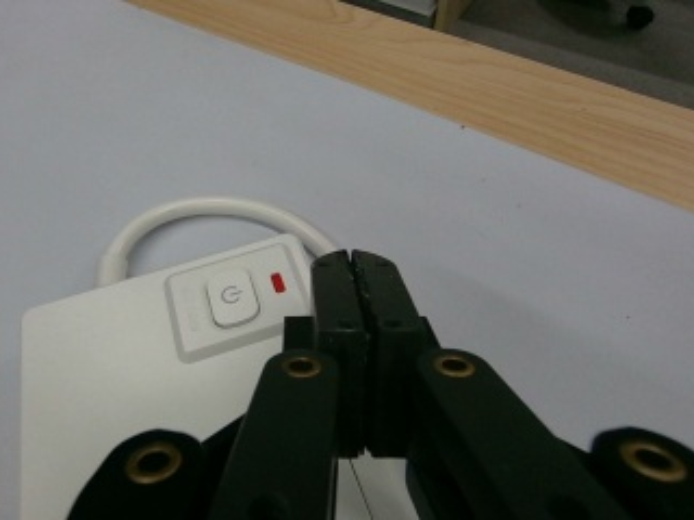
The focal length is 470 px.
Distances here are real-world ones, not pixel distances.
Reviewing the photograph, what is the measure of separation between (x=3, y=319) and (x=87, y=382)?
0.063 metres

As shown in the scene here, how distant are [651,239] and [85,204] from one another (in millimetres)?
219

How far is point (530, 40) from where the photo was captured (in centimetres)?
135.5

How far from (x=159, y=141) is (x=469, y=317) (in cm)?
15.0

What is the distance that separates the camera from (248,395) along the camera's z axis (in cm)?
11.8

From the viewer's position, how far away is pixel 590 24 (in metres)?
1.400

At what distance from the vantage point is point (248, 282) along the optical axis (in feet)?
0.435

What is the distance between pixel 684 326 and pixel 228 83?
0.211 m

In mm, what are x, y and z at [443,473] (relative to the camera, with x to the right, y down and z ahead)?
(13, 29, 65)

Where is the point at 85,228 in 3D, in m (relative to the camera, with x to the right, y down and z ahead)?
(-0.102, -0.012, 0.176)

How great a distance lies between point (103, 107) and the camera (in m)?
0.215

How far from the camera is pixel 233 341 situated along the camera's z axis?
124 mm

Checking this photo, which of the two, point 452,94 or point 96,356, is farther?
point 452,94

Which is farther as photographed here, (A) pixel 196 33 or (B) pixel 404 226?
(A) pixel 196 33

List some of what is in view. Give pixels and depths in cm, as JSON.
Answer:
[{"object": "lit red light", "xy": [278, 284], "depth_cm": 13.3}]

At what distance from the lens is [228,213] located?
0.178m

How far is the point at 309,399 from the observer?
64 millimetres

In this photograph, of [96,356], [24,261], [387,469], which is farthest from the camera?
[24,261]
